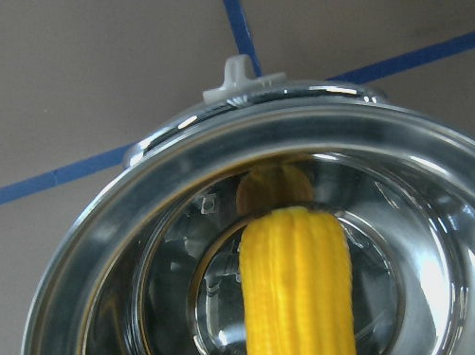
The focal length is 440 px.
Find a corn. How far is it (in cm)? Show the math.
Pixel: (295, 265)
Endpoints: (246, 335), (353, 328)
Size in the image = sqrt((353 - 246)^2 + (335 - 328)^2) = 107 px
Real size ≈ 5.4 cm
Depth = focal length * real size / size in the image = 440 * 5.4 / 107 = 22.2 cm
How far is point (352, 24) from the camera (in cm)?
27.3
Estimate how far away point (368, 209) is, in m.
0.253
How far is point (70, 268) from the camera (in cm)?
16.2
